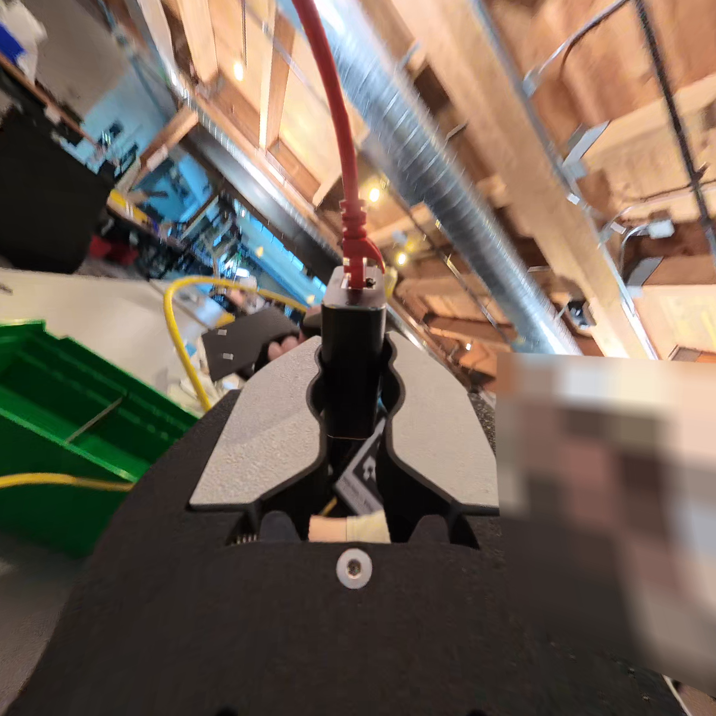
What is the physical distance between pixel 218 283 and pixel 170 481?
0.842 ft

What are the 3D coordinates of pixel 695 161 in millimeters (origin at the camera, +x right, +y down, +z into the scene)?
(2141, -1247, 1904)

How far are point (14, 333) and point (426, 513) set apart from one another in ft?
1.776

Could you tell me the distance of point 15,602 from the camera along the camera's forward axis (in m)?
0.246

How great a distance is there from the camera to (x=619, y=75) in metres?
1.849

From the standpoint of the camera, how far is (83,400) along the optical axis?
0.438 metres

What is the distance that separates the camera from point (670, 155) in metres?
1.979

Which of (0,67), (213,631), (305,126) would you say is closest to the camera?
(213,631)

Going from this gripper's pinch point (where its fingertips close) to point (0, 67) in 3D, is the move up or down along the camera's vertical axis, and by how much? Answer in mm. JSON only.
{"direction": "up", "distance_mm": 1428}

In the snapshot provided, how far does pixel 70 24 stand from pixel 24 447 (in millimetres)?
8103

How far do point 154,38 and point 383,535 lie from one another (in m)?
6.092

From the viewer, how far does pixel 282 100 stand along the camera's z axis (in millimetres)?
4292

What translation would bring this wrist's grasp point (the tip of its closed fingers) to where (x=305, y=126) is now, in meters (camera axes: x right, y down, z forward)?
(-0.778, -3.437, 4.322)

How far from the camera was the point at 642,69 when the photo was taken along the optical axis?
1764mm

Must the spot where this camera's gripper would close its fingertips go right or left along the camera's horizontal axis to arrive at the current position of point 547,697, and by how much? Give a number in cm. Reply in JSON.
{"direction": "right", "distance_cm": 2.5}

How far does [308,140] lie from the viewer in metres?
4.718

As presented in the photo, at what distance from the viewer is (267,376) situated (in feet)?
0.325

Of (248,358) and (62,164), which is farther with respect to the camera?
(62,164)

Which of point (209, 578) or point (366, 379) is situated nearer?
point (209, 578)

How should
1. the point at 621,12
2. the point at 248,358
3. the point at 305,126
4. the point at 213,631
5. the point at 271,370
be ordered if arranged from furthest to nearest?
the point at 305,126
the point at 621,12
the point at 248,358
the point at 271,370
the point at 213,631

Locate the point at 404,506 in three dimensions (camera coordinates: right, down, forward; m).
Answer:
(0.011, 0.035, 0.071)

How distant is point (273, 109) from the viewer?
429.8 cm

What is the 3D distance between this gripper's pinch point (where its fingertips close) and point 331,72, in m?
0.093

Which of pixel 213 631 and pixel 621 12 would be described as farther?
pixel 621 12

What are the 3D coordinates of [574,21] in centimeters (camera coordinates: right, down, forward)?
(127.5, -197.7, 176.6)

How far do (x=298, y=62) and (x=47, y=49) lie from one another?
14.189 ft

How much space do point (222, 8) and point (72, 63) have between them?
320.6 cm
